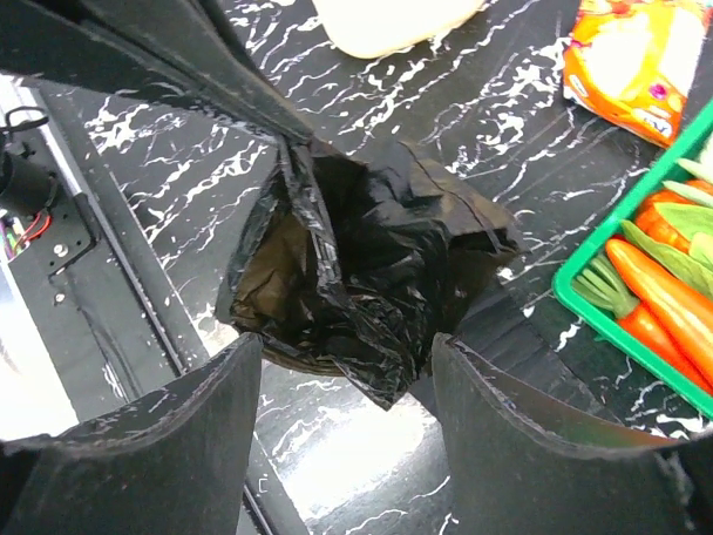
Operator: By how much should the gripper move forward to bring its tips level with the orange foil snack wrapper near (632,53)? Reply in plain English.
Robot: The forward distance from the fingertips along the tool axis to the orange foil snack wrapper near (632,53) is 33.1 cm.
Operator: How far away along the pointing direction is the green tray near (686,147) from the gripper fingertips? Reply in plain English.
Robot: The forward distance from the fingertips along the tool axis to the green tray near (686,147) is 23.3 cm.
Operator: How far to go forward till I'm level with the trash bag near (361,258)? Reply in plain English.
Robot: The along-axis distance from the fingertips to the trash bag near (361,258) works out to 4.1 cm.
Operator: Must the end effector translate rightward to align with the green tray near (686,147)?
Robot: yes
Operator: From the jaws, how far left or right is the orange foil snack wrapper near (632,53)? Reply in plain English.
Robot: Lining my fingers up with the orange foil snack wrapper near (632,53) takes a sideways move of 24.8 cm to the right.
